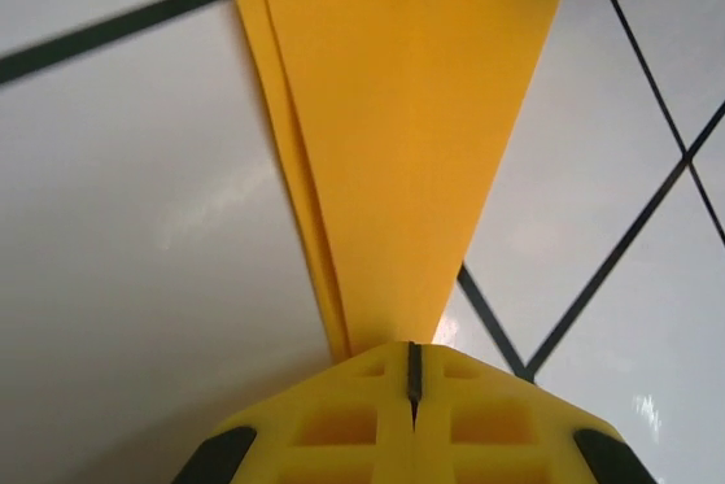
The gap between the jaw tips and the paper seen at (397, 130) is about 1.8 inches.
